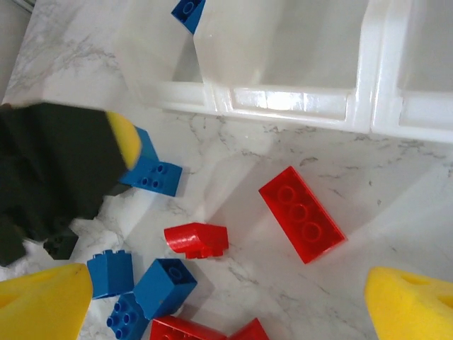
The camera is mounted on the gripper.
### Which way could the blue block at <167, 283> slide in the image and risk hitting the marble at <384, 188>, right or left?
right

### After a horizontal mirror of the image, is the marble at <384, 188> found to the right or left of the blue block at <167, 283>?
left

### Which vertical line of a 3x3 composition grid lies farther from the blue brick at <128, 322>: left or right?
right

